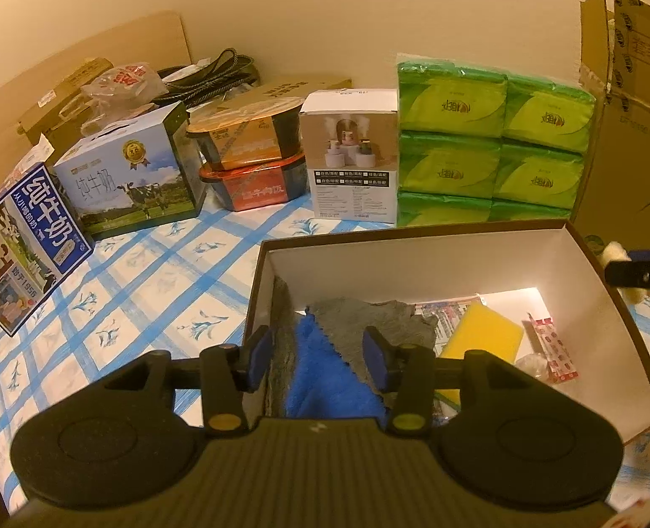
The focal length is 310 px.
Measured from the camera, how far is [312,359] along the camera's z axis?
11.25 inches

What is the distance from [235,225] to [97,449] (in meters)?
0.504

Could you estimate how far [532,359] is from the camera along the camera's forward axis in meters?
0.269

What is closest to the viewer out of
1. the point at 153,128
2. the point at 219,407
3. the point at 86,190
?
the point at 219,407

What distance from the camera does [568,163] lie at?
0.300 metres

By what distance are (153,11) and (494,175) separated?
5.125 ft

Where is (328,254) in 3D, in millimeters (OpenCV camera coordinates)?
(4, -10, 311)

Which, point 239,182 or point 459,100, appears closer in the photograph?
point 459,100

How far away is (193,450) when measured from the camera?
50 mm

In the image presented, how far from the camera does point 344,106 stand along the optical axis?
15.02 inches

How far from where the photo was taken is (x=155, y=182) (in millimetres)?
494

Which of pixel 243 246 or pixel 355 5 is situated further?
pixel 355 5

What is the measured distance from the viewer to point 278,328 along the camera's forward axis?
31.3 centimetres

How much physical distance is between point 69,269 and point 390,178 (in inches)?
24.70

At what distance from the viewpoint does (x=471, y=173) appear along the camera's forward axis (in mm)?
356

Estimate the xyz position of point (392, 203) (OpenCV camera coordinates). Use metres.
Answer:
(0.100, -0.090, 0.455)

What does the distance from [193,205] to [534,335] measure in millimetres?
582
